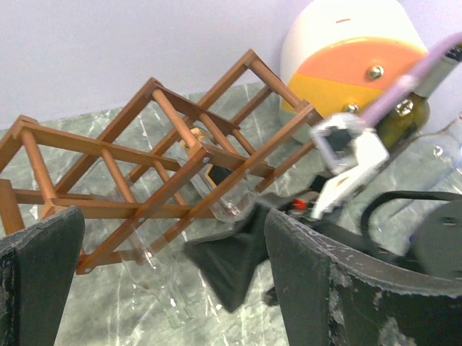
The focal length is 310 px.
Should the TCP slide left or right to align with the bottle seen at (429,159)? Right
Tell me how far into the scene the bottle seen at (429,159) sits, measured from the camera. About 42.3 centimetres
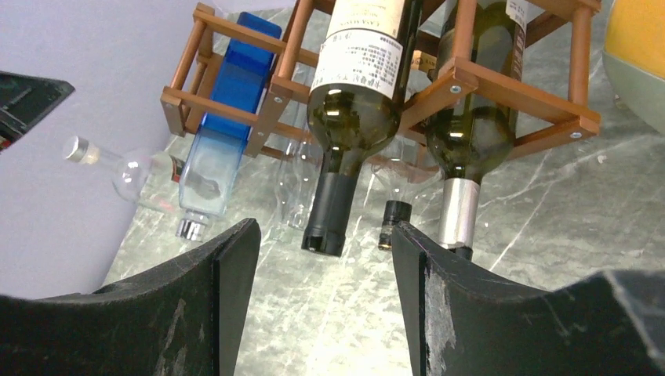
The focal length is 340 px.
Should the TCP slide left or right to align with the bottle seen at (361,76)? Right
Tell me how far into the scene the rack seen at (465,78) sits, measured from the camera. About 22.5 centimetres
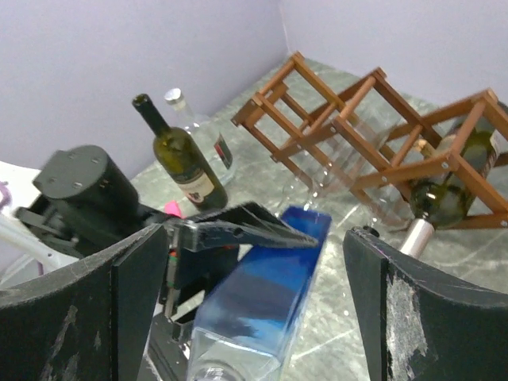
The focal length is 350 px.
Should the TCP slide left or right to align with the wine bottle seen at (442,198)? Right
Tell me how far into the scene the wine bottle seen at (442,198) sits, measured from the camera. About 43.5 centimetres
